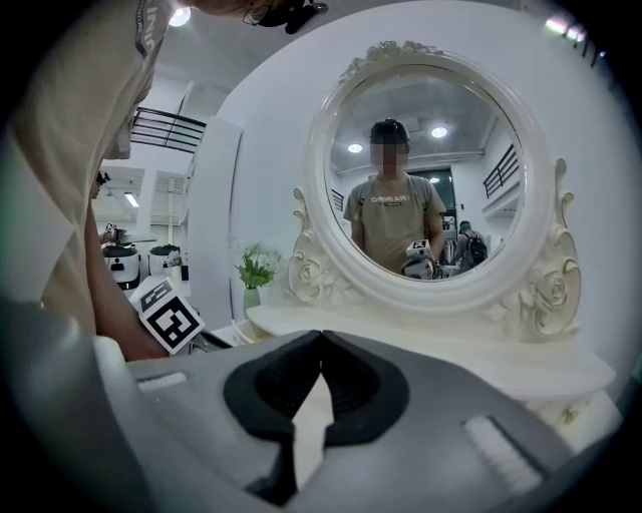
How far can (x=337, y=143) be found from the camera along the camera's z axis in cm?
37.0

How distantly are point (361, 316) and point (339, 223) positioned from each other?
0.213 meters

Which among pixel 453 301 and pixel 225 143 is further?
pixel 225 143

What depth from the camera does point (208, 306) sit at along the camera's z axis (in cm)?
78.2

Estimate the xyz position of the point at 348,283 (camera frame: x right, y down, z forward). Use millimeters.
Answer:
(59, 61, 328)

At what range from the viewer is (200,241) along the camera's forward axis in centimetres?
74.7

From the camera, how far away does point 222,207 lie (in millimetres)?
840

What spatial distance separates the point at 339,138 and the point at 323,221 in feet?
0.848

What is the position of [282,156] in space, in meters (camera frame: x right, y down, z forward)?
(-0.161, -0.405, 0.547)

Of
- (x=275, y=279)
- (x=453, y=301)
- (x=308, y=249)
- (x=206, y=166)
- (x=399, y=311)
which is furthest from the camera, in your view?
(x=206, y=166)

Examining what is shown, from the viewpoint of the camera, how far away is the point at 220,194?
0.821 m

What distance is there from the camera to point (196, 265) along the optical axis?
732 millimetres

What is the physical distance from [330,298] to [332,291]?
2.0 centimetres

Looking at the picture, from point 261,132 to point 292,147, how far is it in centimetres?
38.8

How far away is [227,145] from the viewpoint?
811 mm

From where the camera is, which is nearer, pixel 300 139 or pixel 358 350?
pixel 358 350

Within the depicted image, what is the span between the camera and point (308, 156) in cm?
37.5
